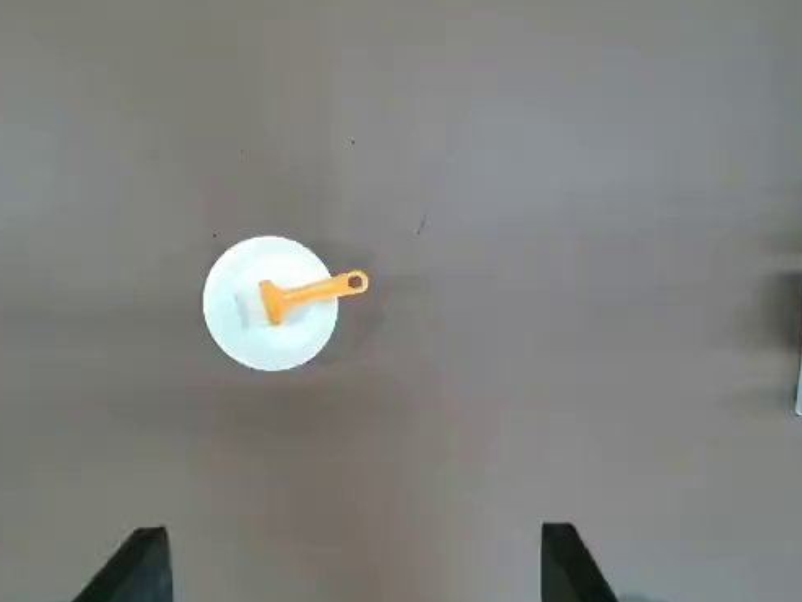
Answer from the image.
gap fingertips the small white bowl-like plate at (265, 347): 0.44 meters
